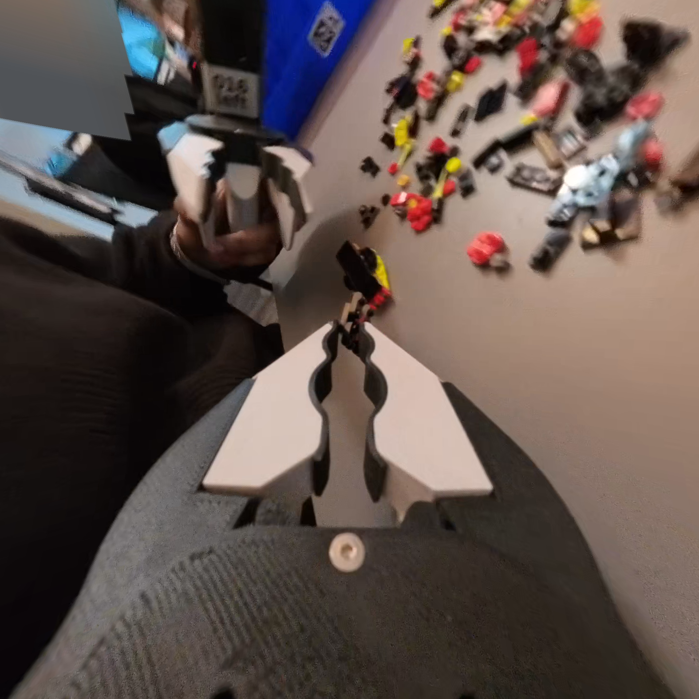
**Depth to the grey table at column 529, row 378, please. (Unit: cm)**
11.8 cm

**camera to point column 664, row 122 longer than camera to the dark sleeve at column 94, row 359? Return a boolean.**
false

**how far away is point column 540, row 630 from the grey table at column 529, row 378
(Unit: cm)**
9.3 cm

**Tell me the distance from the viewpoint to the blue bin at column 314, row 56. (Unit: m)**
0.379 m

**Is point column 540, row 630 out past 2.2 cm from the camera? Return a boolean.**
true

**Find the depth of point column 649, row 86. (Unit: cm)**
11.4 cm

